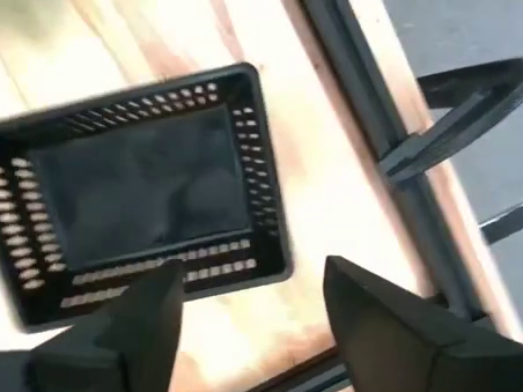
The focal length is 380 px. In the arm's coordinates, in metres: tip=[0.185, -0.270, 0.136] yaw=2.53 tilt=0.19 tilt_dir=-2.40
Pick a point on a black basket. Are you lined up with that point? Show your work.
Black basket: at (63, 185)
Spot straight below the gripper: (223, 199)
Offset right in the image ≈ -0.107 m
Offset up in the image ≈ 0.009 m
Image right, in the arm's axes = (cos(yaw), sin(yaw)) = (cos(2.53), sin(2.53)) = (-0.819, 0.574)
Image up, in the arm's axes = (-sin(yaw), cos(yaw)) = (-0.574, -0.819)
Move = offset right × image right + offset up × image up = -0.107 × (-0.819, 0.574) + 0.009 × (-0.574, -0.819) = (0.082, -0.069) m
Target = tip + move = (0.185, -0.270) + (0.082, -0.069) = (0.267, -0.339) m
Distance to move = √(0.082² + (-0.069)²) = 0.107 m
Lined up (within 0.02 m)? 0.107 ≥ 0.02, so no
